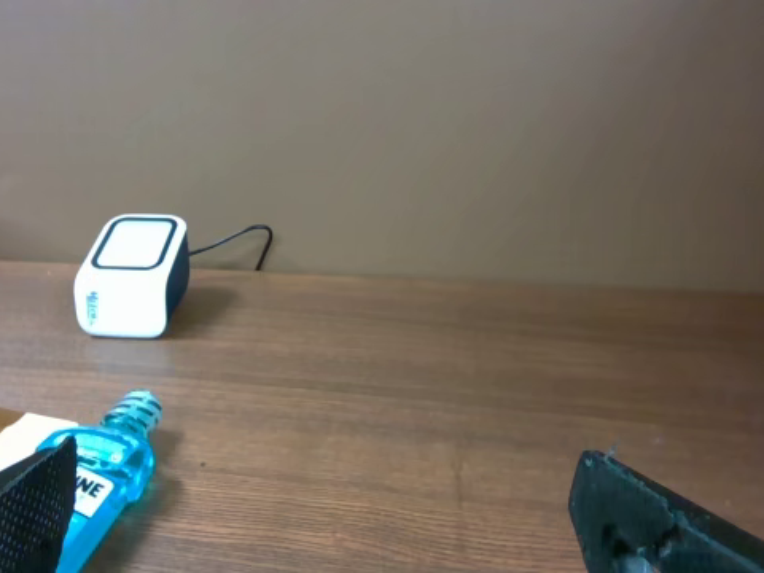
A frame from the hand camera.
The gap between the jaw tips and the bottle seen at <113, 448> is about 0.253 metres.
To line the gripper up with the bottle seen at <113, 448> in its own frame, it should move 0.126 metres left and 0.145 metres down.
